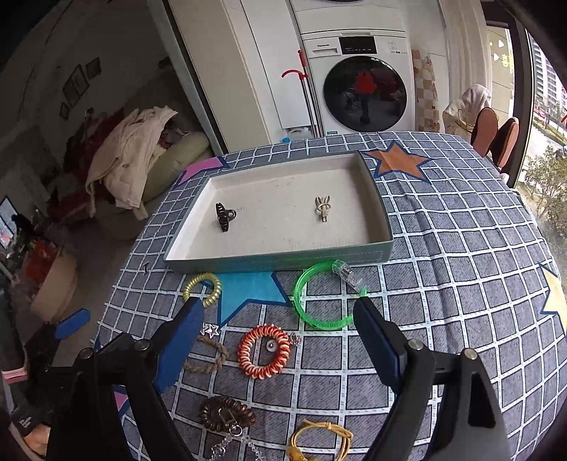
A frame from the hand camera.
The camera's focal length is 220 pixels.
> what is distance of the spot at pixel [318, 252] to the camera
22.2 cm
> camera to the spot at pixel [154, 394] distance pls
4.7 cm
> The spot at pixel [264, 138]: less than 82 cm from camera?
No
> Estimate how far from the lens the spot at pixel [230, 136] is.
109.7 cm
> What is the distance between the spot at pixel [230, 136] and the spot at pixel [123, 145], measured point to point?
62.0 cm
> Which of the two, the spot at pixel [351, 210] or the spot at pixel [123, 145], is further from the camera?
The spot at pixel [123, 145]
